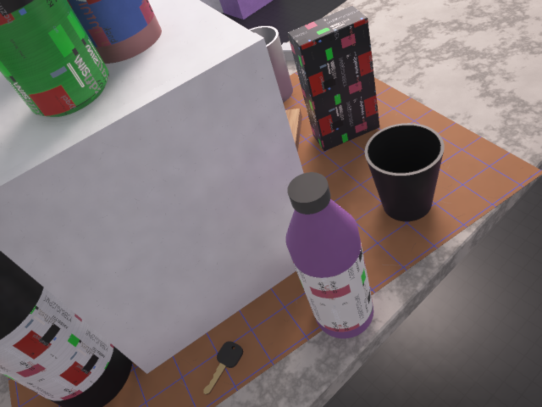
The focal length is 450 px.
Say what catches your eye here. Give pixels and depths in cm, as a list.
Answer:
- box [337, 76]: 55.2 cm
- cup [405, 157]: 51.7 cm
- bottle [329, 258]: 34.6 cm
- key [225, 360]: 45.6 cm

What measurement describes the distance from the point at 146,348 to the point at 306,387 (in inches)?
6.36

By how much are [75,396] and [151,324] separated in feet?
0.326

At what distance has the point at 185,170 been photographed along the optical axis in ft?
1.165

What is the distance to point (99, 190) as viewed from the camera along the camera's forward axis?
326 mm

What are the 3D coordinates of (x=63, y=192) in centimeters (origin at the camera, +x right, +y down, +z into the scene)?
(-14.4, -0.7, 31.3)

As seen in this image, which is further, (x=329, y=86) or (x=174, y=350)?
(x=329, y=86)

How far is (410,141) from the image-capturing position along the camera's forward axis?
501 mm

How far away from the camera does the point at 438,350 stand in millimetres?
1223

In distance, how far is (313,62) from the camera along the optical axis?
52.9 cm

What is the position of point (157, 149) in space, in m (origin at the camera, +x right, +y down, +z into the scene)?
(-0.083, -0.040, 0.332)

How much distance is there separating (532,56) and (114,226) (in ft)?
2.033

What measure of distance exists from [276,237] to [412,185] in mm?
148

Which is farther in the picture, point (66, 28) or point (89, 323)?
point (89, 323)

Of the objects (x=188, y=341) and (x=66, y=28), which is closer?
(x=66, y=28)

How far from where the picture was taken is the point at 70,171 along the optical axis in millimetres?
307

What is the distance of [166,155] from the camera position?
339mm

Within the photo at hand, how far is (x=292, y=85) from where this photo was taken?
29.69 inches
